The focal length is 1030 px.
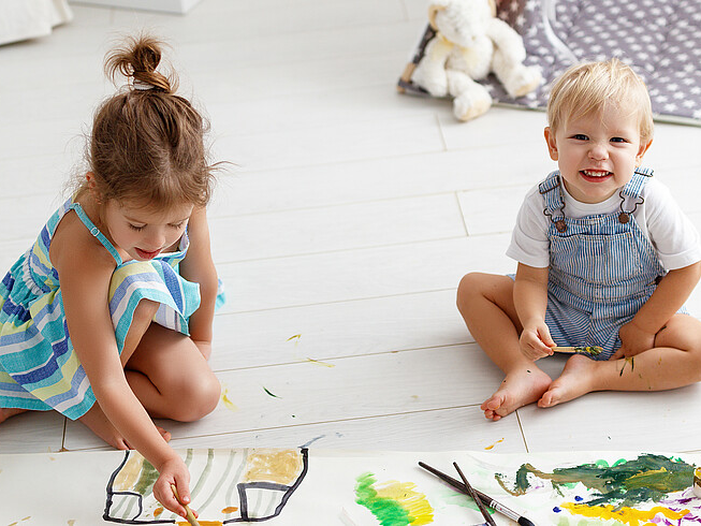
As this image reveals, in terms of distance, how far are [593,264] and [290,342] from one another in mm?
394

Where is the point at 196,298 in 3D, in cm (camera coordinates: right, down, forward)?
(-18, 4, 120)

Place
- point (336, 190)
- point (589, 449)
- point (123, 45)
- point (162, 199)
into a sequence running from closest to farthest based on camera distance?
point (162, 199) → point (589, 449) → point (336, 190) → point (123, 45)

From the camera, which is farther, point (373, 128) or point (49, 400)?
point (373, 128)

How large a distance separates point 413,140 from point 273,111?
0.93 ft

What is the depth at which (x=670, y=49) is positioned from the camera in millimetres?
1888

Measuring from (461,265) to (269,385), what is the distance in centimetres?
34

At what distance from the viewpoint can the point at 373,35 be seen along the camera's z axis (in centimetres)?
210

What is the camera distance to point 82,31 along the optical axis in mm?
2226

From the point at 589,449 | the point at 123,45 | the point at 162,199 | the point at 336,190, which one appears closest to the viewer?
the point at 162,199

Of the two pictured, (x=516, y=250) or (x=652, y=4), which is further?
(x=652, y=4)

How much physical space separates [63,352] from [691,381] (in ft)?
2.29

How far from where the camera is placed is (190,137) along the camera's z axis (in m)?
0.92

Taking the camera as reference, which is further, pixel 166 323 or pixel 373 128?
pixel 373 128

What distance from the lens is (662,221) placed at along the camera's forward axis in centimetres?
109

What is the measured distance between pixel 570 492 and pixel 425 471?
149 mm

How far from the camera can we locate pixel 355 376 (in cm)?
124

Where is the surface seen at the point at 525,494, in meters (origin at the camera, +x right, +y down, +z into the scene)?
(0.18, 0.24, 1.05)

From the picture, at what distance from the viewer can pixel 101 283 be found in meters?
1.03

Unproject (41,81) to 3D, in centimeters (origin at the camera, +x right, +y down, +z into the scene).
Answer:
(-61, -36, 203)

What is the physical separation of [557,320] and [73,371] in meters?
0.56

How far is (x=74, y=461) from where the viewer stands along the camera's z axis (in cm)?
113

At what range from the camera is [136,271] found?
3.55ft
